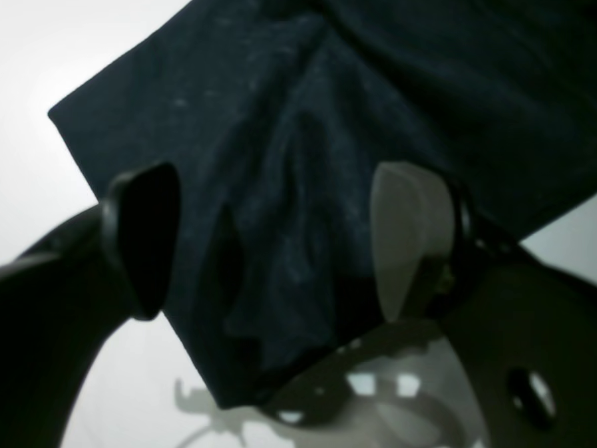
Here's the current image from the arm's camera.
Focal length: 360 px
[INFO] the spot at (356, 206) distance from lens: 0.174 m
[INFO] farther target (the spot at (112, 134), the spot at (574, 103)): The spot at (112, 134)
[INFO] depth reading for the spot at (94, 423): 0.201 m
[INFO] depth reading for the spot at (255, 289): 0.181 m
